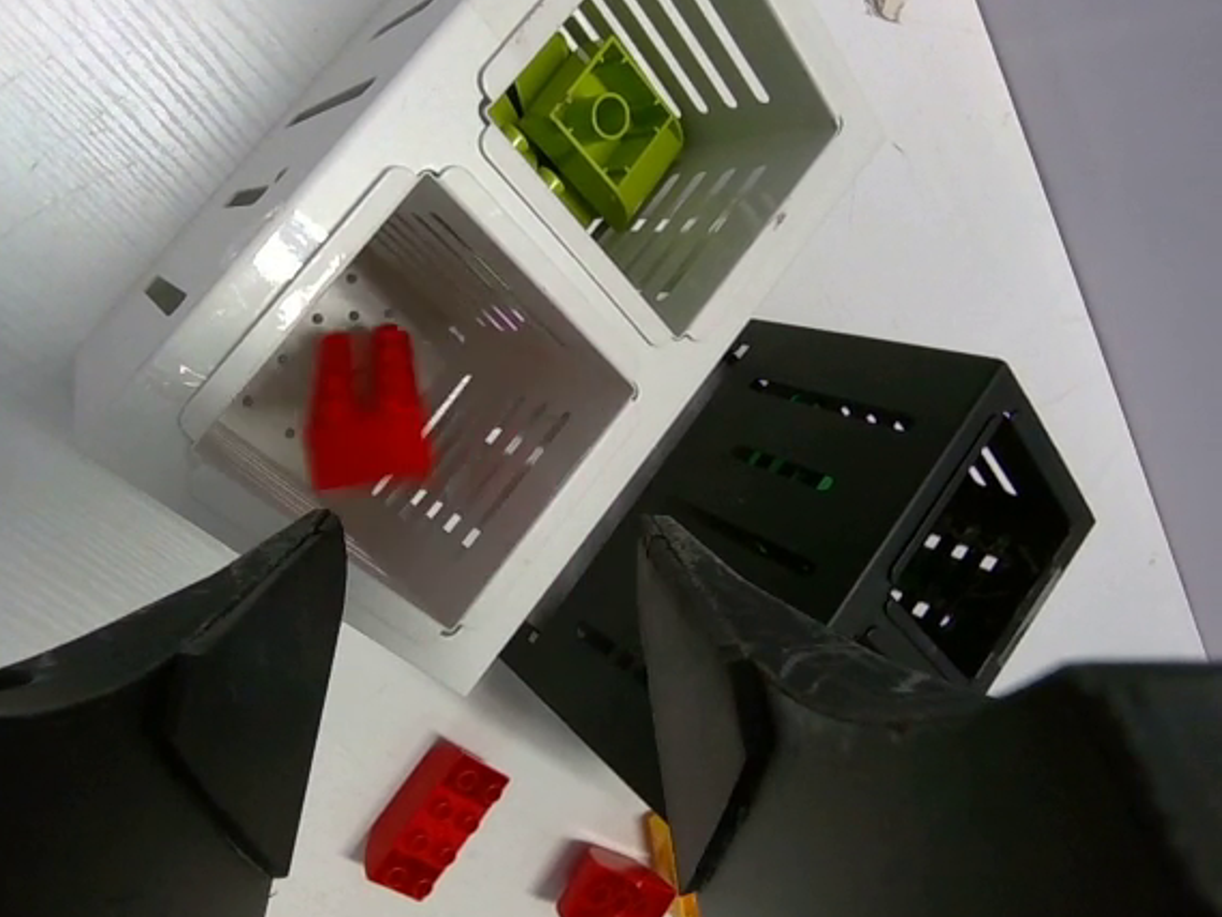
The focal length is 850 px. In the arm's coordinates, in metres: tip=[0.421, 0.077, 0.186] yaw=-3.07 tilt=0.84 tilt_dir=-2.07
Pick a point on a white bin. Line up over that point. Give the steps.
White bin: pixel (385, 205)
Spot straight below the gripper: (336, 444)
Offset right in the image ≈ -0.002 m
Offset up in the image ≈ 0.057 m
Image right, in the arm's axes = (cos(yaw), sin(yaw)) = (cos(-3.07), sin(-3.07)) = (-0.997, -0.072)
Image up, in the arm's axes = (-sin(yaw), cos(yaw)) = (0.072, -0.997)
Move = offset right * image right + offset up * image up = -0.002 * (-0.997, -0.072) + 0.057 * (0.072, -0.997) = (0.006, -0.057) m
Goal = tip + move = (0.421, 0.077) + (0.006, -0.057) = (0.427, 0.020) m
Length of the move = sqrt(0.006^2 + (-0.057)^2) = 0.057 m
Lined up before moving (within 0.02 m)? 0.057 >= 0.02, so no
